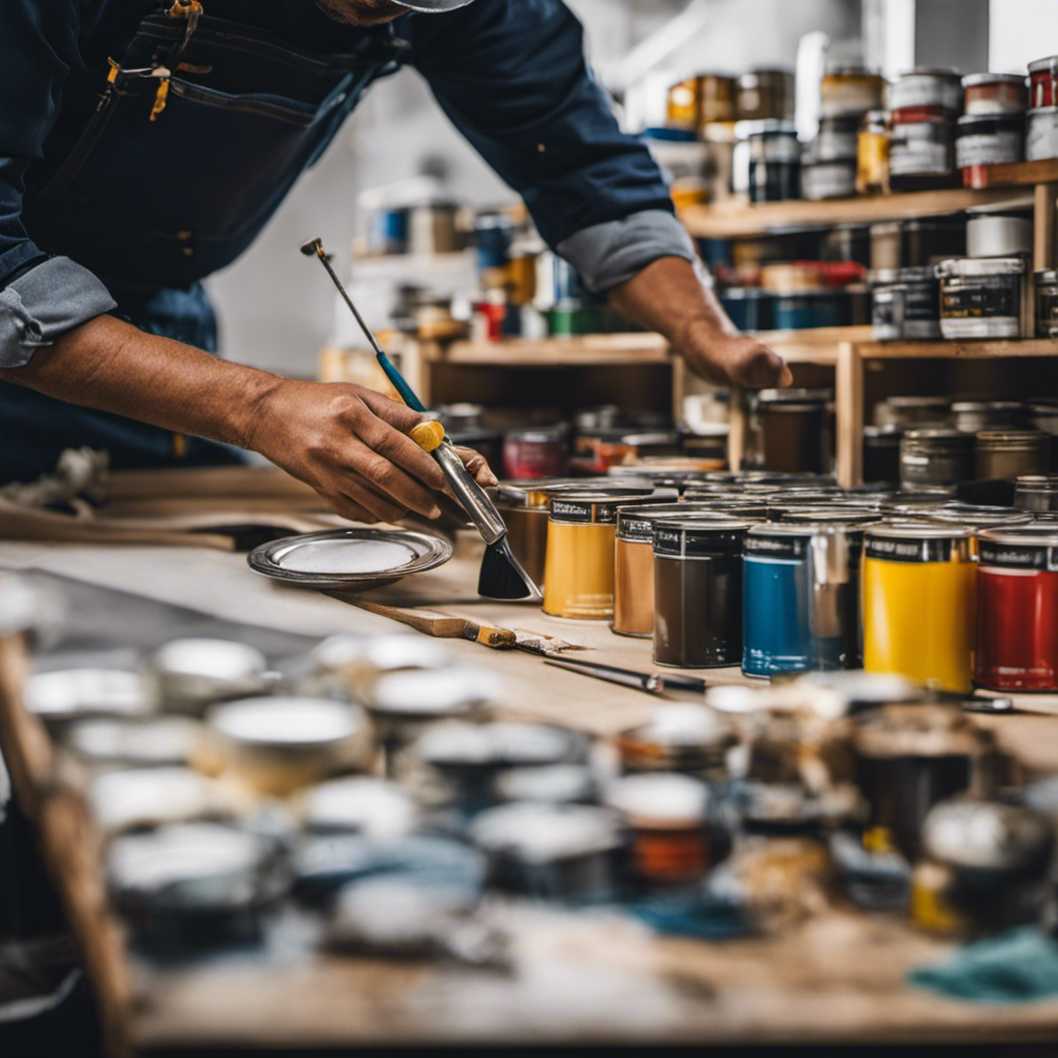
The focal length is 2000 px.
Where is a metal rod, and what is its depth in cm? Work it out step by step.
Pixel: (658, 676)
Edge pixels: (563, 659), (705, 688)
Size in the image = sqrt((705 - 563)**2 + (688 - 659)**2) = 145 px
Actual size ~ 9.4 cm
Distance from the camera = focal length * actual size / size in the image = 2000 * 9.4 / 145 = 129.7 cm
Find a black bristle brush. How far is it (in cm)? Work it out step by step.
Pixel: (454, 471)
Edge pixels: (314, 239), (533, 601)
Size in the image = sqrt((533 - 314)**2 + (601 - 239)**2) = 423 px
Actual size ~ 33.0 cm
Distance from the camera = focal length * actual size / size in the image = 2000 * 33.0 / 423 = 156.0 cm
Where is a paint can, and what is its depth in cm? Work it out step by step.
Pixel: (921, 603)
Edge pixels: (910, 525), (929, 686)
Size in the image = sqrt((929 - 910)**2 + (686 - 525)**2) = 162 px
Actual size ~ 10.5 cm
Distance from the camera = focal length * actual size / size in the image = 2000 * 10.5 / 162 = 129.6 cm
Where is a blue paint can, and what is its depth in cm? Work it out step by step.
Pixel: (801, 598)
Edge pixels: (792, 671), (810, 524)
Size in the image = sqrt((810 - 792)**2 + (671 - 524)**2) = 148 px
Actual size ~ 9.8 cm
Distance from the camera = focal length * actual size / size in the image = 2000 * 9.8 / 148 = 132.4 cm
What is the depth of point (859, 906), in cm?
99.8
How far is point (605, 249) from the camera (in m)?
2.140
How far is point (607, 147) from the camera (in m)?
2.125
